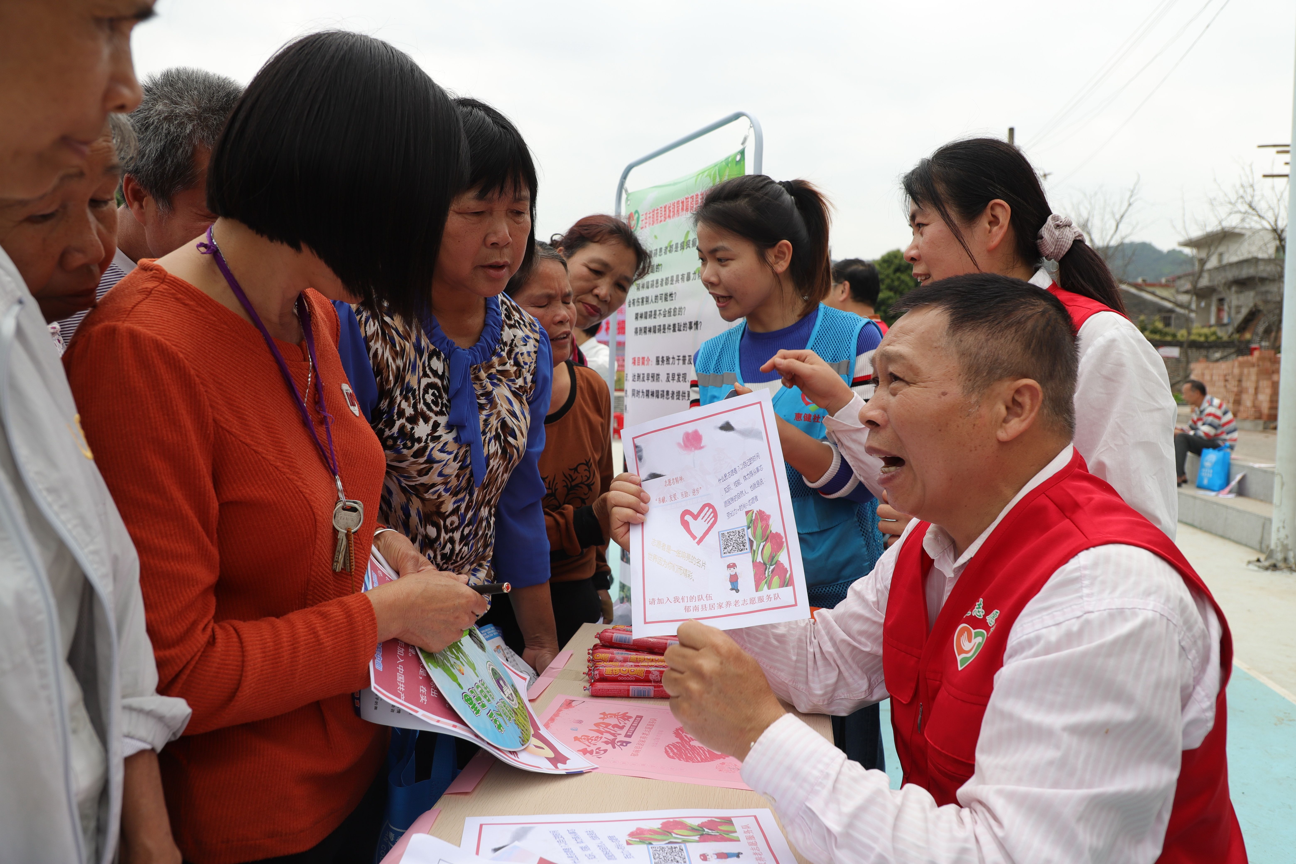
(1) Tell me how much more distant the pink paper on table at [639, 742] is than the purple lanyard at [281, 363]. No need to be exact. Answer in a sentence.
Solution: Depth difference is 0.28 metres.
(2) Guess how far the brochure in woman's hand at [480, 691] is from the lens. No need to be exact. Answer in a sentence.
Solution: The camera is 1.14 metres from the brochure in woman's hand at [480, 691].
(3) Need to know the nearer one: pixel [1157, 502] or pixel [338, 542]. Tell me briefly.
Solution: Pixel [338, 542], I think.
(4) Can you estimate how far the pink paper on table at [639, 742] is from the purple lanyard at [281, 363]? No need to be exact. Answer in a sentence.
Solution: That's roughly 0.69 metres.
(5) What's the range from the camera to pixel [285, 640]? No need to be exact. Tell me briefly.
Solution: About 0.93 metres from the camera.
(6) Find the distance between pixel [407, 176] and the camera. No need to be exact. Tell me briefly.
Solution: 0.97 metres or so.
